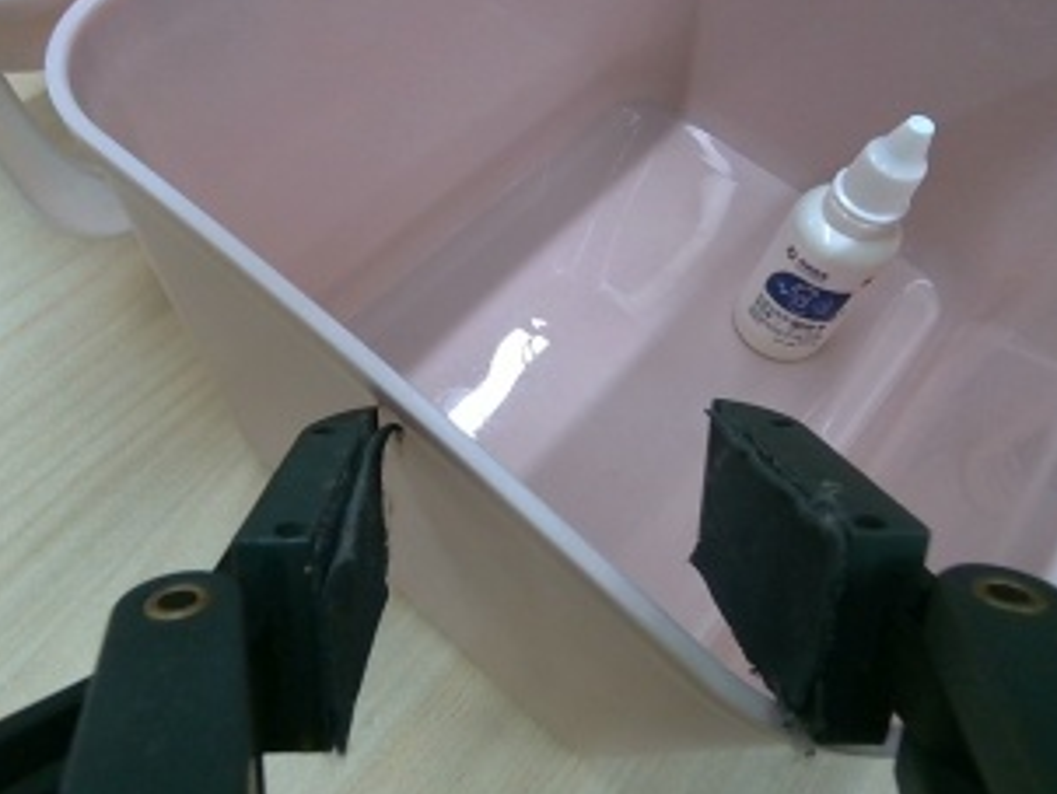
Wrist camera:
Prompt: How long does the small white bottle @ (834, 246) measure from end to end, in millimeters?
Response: 81 millimeters, roughly.

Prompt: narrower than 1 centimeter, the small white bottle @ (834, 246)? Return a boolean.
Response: False

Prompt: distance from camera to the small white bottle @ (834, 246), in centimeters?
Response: About 20.9 centimeters.

